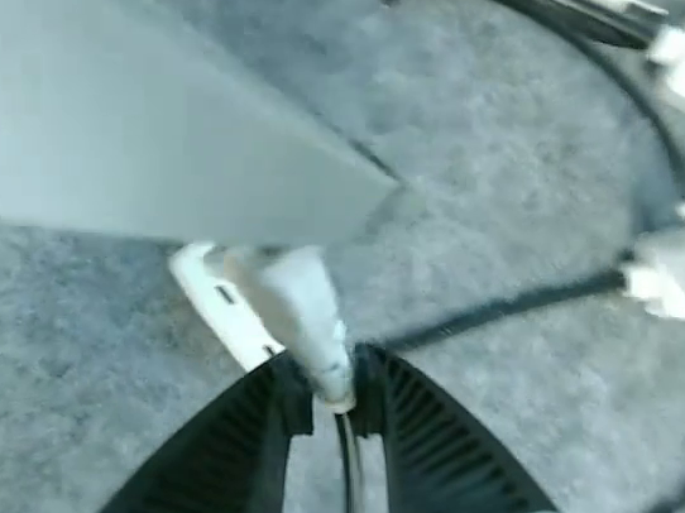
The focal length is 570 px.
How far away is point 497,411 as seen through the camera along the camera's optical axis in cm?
19.1

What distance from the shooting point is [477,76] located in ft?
0.665

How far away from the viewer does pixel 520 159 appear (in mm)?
200

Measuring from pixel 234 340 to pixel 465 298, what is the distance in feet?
0.258

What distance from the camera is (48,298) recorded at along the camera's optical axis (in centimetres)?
18.7

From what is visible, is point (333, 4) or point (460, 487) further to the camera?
point (333, 4)

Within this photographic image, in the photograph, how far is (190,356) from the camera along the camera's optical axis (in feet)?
0.614

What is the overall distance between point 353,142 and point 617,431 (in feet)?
0.447

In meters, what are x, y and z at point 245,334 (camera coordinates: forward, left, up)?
(0.172, 0.029, -0.023)

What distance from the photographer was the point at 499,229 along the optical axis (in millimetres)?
198

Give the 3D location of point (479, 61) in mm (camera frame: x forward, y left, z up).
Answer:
(203, -49, 70)

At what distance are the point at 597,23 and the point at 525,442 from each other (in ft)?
0.492

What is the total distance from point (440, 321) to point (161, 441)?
98 millimetres

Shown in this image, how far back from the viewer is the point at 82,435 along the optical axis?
0.601 feet

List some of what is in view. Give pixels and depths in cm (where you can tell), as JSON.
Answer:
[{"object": "white tapered plug", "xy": [291, 302], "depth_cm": 10.2}, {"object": "blurred grey slab", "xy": [125, 118]}]

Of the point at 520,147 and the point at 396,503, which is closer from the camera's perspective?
the point at 396,503

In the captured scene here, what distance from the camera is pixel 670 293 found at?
6.93 inches
